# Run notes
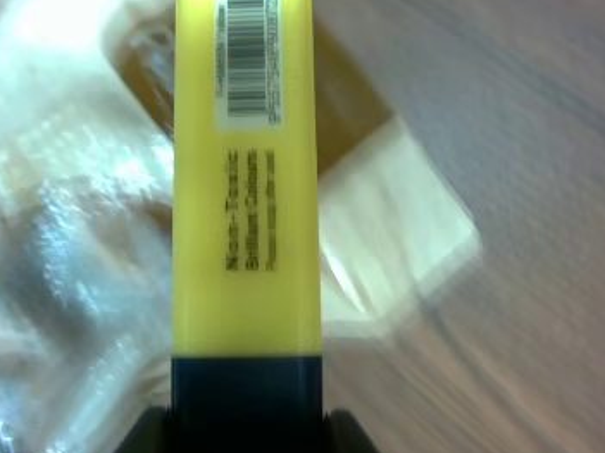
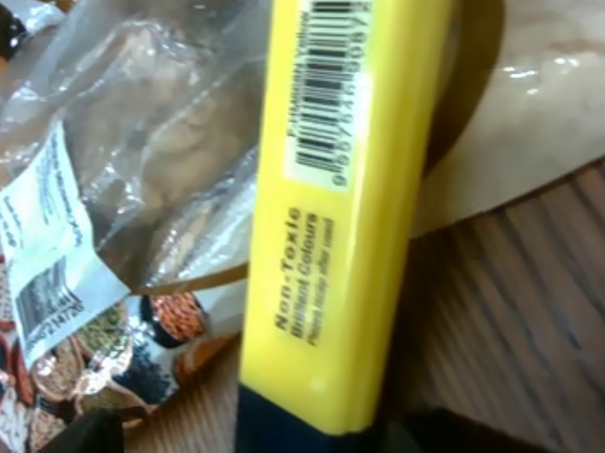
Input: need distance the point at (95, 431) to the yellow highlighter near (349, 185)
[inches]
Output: 2.0 inches
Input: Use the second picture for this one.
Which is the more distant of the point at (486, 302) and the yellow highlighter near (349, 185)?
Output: the point at (486, 302)
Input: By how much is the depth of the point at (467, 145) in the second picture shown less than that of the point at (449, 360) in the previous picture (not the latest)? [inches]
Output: 3.6 inches
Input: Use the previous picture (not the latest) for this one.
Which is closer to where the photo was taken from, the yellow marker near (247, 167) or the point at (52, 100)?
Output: the yellow marker near (247, 167)
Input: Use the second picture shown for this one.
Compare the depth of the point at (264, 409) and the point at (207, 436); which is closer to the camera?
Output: the point at (264, 409)
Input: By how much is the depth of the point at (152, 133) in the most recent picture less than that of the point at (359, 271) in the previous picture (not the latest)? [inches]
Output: 2.7 inches
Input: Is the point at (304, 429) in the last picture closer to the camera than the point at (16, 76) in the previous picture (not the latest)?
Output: yes
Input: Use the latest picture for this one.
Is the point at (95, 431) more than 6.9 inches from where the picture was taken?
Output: no
